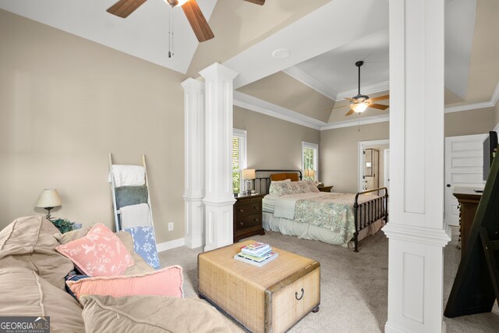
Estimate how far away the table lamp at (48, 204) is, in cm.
248.8
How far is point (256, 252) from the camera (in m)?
2.051
